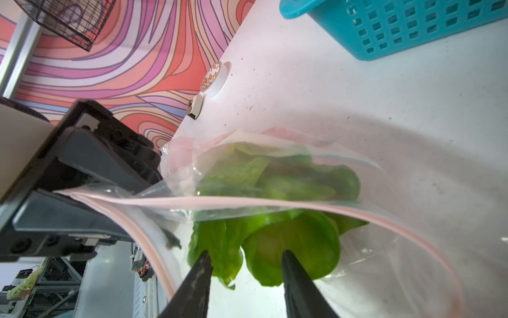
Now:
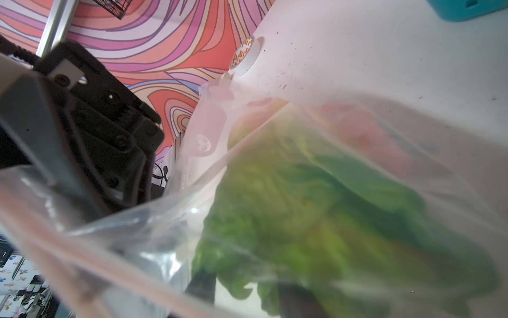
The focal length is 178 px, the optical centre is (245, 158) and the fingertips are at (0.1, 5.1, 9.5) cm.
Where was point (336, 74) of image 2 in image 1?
[290, 97]
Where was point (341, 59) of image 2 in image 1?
[293, 85]
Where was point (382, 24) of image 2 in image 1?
[320, 58]
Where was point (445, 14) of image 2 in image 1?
[357, 57]
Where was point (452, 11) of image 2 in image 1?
[359, 55]
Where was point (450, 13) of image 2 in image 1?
[359, 57]
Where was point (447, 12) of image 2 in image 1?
[357, 55]
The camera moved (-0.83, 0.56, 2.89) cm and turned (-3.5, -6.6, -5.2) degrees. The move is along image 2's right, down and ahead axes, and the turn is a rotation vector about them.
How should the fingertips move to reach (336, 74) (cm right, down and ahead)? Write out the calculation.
Same point in image 1: (290, 97)
Lens distortion: small
Corrected for the turn = (290, 97) rotated by (3.5, 6.6, 5.2) degrees = (320, 88)
Disparity in x = 320 - 336 = -16 px
Pixels from centre = 320 - 245 = 75 px
Depth = (focal length * move right - pixels from centre * move ahead) / disparity = (178 * (-0.83) - 75 * 2.89) / (-16) = (-147.74 - 216.75) / (-16) = -364.49 / (-16) = 22.8 cm
Right of the camera ≈ 11.7 cm
Down from the camera ≈ -10.1 cm
Offset = (right, down, depth) - fingertips = (11.7, -10.1, 22.8) - (0.1, 5.1, 9.5) = (11.6, -15.2, 13.3) cm
Is that point where the fingertips would close? no
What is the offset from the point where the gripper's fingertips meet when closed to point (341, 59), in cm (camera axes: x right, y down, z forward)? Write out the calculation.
Same point in image 1: (293, 85)
Lens distortion: small, but non-square pixels can throw off triangulation
Depth by eye ≈ 22.2 cm
Right of the camera ≈ 12.0 cm
Down from the camera ≈ -11.5 cm
Offset = (right, down, depth) - fingertips = (12.0, -11.5, 22.2) - (0.1, 5.1, 9.5) = (11.9, -16.6, 12.7) cm
Is that point where the fingertips would close? no
